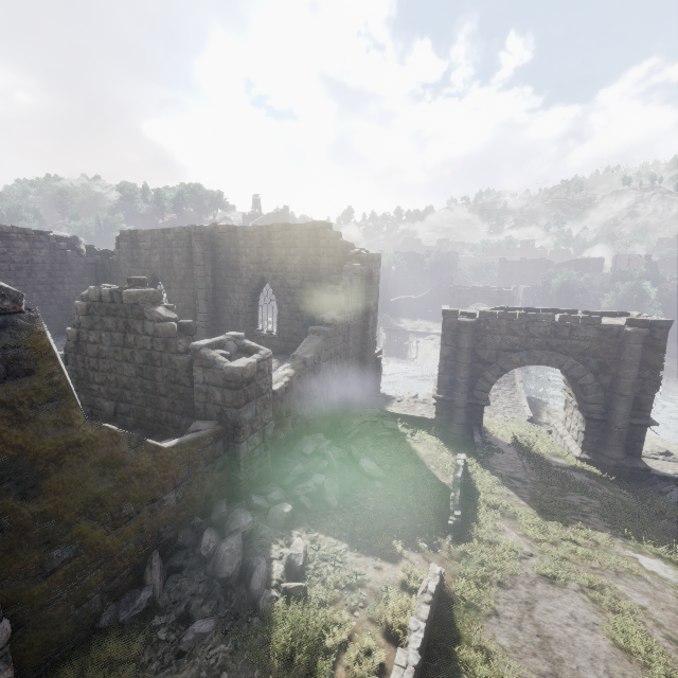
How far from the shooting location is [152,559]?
6.16 meters

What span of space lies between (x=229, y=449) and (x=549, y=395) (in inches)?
1222

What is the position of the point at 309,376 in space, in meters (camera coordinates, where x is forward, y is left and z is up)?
(11.87, 1.02, -1.32)

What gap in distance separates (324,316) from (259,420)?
6.10m

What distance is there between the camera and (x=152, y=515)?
6.27m

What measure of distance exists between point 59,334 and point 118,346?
17.3m

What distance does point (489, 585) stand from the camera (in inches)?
259

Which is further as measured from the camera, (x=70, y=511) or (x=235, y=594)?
(x=235, y=594)

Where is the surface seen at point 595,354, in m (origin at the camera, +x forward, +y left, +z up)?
(12.62, -9.56, -0.57)

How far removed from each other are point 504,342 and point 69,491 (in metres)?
13.7

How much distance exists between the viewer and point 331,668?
190 inches

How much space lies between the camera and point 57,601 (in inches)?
192

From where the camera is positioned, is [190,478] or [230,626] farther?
[190,478]

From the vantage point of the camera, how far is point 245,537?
274 inches

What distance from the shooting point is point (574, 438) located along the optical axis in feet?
46.3

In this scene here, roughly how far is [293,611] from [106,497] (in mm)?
3699

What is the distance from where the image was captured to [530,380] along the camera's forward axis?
33.6m

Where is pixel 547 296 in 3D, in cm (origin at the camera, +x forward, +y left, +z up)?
(4712, -2894, 596)

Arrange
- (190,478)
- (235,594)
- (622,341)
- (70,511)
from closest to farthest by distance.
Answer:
1. (70,511)
2. (235,594)
3. (190,478)
4. (622,341)

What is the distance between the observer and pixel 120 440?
553cm

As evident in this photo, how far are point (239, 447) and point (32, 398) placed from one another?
429 centimetres

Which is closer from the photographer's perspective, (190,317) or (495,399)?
(190,317)

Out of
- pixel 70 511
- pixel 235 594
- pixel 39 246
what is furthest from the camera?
pixel 39 246
